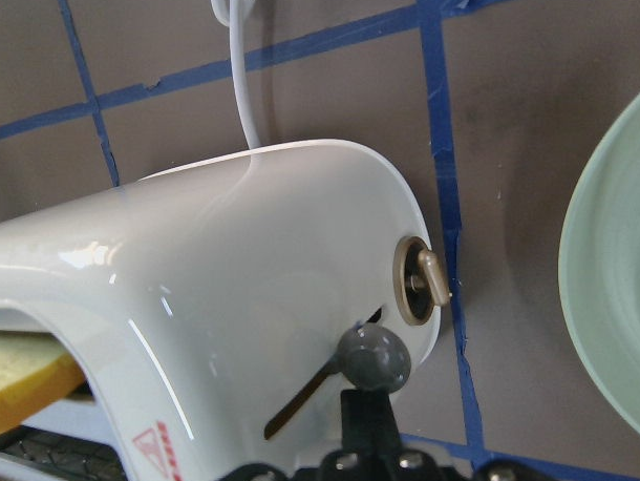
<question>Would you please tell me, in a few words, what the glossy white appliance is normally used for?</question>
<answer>Toasting bread</answer>
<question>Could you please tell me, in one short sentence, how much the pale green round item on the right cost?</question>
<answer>I'm sorry, but I can't tell its price from the photo.</answer>
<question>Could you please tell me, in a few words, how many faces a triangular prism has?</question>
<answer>Five faces</answer>
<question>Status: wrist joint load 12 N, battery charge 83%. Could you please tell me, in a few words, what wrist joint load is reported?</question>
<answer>12 N</answer>
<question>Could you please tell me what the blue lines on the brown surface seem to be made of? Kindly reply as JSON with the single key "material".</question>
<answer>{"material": "adhesive tape"}</answer>
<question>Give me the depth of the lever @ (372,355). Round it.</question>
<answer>16 centimeters</answer>
